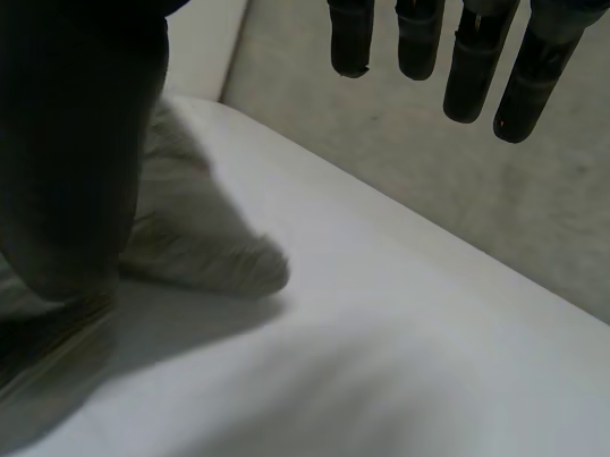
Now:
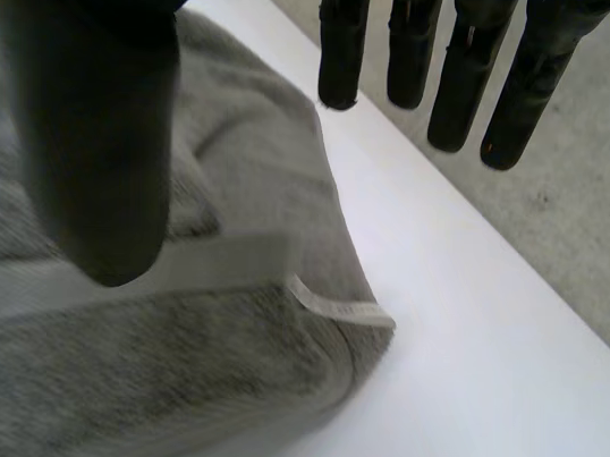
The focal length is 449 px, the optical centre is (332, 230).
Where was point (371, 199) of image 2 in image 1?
[460, 316]
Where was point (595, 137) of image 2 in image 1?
out of view
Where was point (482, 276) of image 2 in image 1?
out of view
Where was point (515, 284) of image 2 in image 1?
out of view
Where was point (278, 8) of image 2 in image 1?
[289, 140]
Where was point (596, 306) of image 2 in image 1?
out of view
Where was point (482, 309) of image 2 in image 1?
out of view
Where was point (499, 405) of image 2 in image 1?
out of view
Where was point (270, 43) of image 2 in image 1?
[295, 173]
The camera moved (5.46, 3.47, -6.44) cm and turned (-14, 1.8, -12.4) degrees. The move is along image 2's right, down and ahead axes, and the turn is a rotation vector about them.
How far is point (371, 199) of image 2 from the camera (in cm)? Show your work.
Match in image 1: (460, 316)
Lens distortion: small
Without the rotation = (460, 316) rotated by (14, -1.8, 12.4) degrees = (433, 229)
Disparity in x = 433 - 371 = 62 px
Pixels from centre = 433 - 332 = 101 px
Depth = (focal length · move right - pixels from centre · move ahead) / disparity = (449 · 5.46 - 101 · (-6.44)) / 62 = (2451.54 - (-650.44)) / 62 = 3101.98 / 62 = 50.0 cm
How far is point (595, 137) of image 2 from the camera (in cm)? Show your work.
Match in image 1: out of view, so can't triangulate
Depth ≈ 55.4 cm
